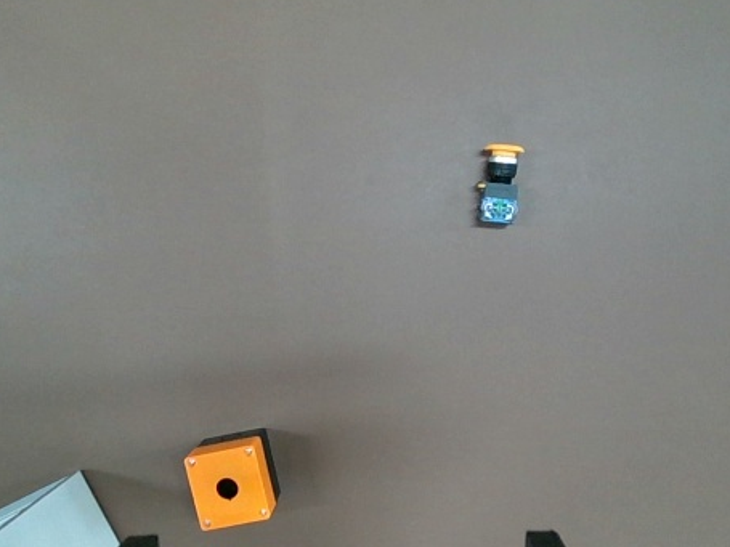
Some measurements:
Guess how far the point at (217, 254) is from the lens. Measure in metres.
Roughly 0.656 m.
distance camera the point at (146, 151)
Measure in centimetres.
The depth is 65.5 cm.
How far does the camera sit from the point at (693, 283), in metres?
I'd say 0.633 m.
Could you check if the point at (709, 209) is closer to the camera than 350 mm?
No
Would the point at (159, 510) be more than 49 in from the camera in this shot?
No
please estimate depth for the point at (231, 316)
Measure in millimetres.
About 659 mm from the camera.
